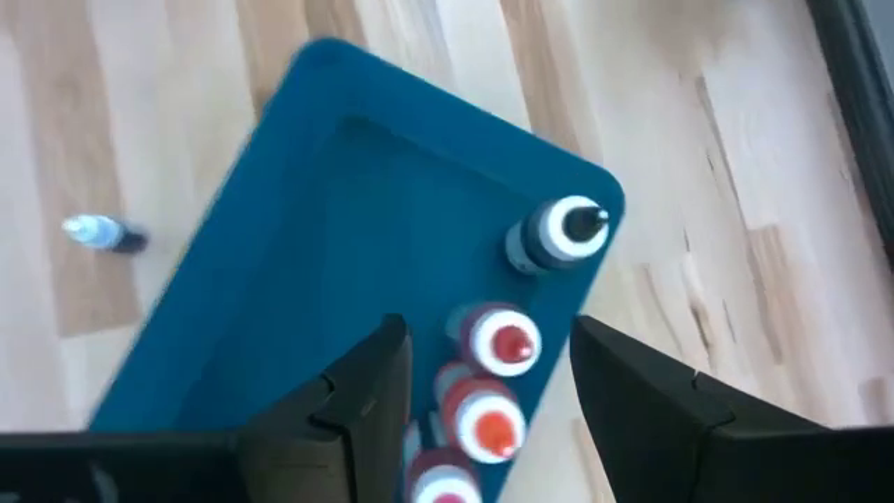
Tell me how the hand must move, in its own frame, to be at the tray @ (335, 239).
left by 3.2 in, then down by 1.4 in, then forward by 6.9 in
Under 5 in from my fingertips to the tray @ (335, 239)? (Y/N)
N
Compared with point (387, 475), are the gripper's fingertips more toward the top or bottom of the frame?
top
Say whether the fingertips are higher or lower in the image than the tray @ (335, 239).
lower
